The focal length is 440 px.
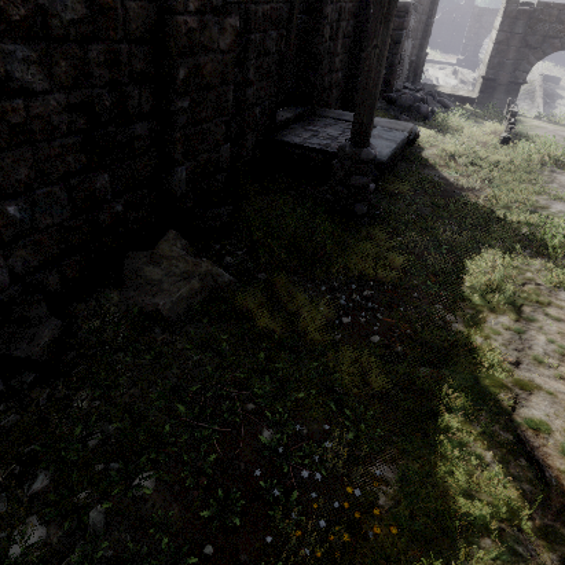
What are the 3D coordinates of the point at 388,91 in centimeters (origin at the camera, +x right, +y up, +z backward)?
(405, 737, -1607)

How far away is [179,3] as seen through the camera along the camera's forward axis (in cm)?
432

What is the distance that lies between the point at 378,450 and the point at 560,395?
192 centimetres

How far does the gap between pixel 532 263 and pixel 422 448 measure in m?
3.86

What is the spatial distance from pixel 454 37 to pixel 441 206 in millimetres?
61202

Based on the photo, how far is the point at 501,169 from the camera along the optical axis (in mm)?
10038

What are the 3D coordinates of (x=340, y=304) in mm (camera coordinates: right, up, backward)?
(687, -226, -5361)

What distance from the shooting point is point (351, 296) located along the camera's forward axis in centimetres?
550

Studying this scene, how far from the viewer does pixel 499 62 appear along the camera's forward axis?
72.5 feet

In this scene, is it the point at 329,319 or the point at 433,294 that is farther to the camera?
the point at 433,294

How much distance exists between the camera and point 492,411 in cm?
408

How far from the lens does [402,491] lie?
11.3ft

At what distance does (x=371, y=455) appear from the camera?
12.3 feet

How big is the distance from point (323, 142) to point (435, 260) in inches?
149

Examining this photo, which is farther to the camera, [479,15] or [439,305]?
[479,15]

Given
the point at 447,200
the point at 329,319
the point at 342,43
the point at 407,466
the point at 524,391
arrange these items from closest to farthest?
the point at 407,466 → the point at 524,391 → the point at 329,319 → the point at 447,200 → the point at 342,43

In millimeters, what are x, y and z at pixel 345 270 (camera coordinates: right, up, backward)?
(831, 200, -5853)

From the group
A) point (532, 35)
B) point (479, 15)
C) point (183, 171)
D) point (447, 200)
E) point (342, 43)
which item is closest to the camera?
point (183, 171)

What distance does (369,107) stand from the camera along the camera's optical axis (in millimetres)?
6232

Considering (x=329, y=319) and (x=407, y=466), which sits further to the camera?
(x=329, y=319)

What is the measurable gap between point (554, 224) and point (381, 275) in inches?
151

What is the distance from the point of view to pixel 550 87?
141ft

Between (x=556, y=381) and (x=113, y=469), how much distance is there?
4.03 m
